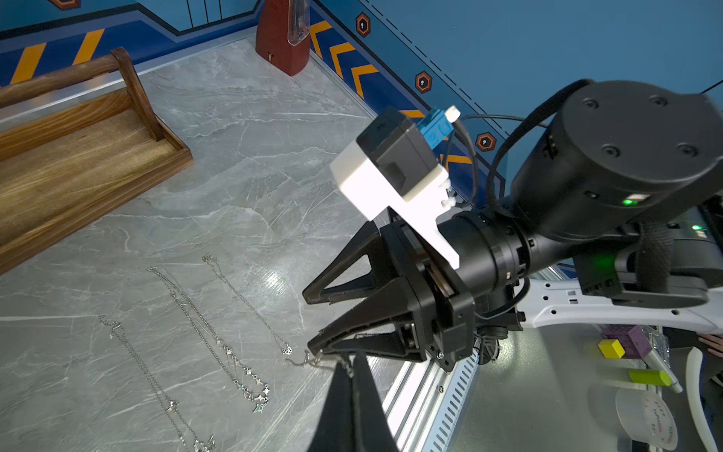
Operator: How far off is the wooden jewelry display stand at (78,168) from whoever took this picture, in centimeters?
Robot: 38.7 cm
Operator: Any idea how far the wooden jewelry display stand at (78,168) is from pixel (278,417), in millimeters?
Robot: 459 mm
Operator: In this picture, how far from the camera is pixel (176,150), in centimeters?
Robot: 44.4 cm
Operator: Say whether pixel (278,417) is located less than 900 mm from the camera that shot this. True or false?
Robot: true
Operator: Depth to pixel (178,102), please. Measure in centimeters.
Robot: 48.4 cm
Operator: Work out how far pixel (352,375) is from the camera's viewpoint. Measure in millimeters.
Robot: 80 mm
